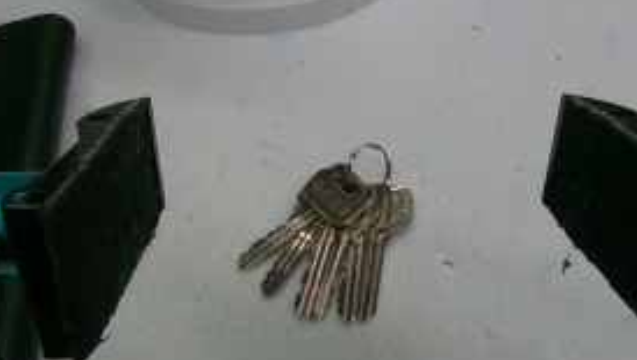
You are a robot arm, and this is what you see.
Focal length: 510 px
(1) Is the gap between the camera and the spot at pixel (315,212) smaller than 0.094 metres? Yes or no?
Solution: No
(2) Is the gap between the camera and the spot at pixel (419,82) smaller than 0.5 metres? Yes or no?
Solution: Yes
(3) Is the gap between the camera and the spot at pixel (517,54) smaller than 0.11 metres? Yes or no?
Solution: No
